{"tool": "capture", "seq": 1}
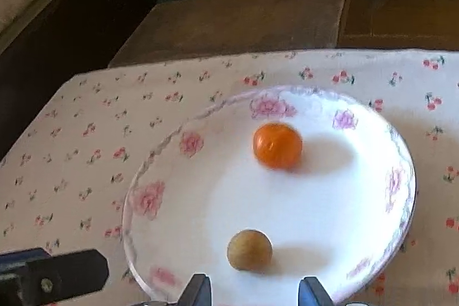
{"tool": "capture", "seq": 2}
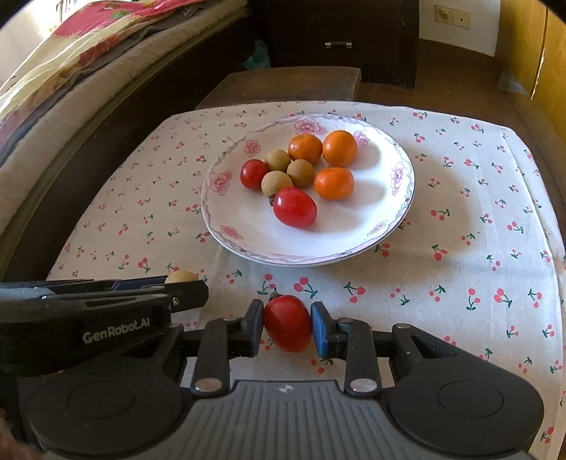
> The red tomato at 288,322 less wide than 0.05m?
yes
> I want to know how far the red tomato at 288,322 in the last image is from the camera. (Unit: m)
0.126m or so.
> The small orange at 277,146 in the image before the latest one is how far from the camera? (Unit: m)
That's 0.275m.
